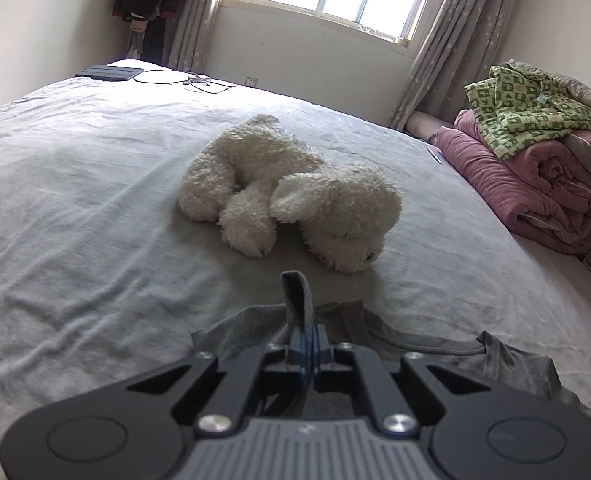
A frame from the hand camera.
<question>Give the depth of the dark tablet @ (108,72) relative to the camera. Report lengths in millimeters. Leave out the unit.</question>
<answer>930</answer>
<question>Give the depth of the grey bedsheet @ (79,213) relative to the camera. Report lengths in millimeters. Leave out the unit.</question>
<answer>312</answer>
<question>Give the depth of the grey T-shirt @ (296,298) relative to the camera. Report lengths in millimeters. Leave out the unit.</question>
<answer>182</answer>
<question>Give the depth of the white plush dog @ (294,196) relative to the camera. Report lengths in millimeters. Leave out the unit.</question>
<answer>327</answer>
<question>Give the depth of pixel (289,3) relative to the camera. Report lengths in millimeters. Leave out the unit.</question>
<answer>1815</answer>
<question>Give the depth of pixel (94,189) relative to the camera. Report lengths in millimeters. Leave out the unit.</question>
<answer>359</answer>
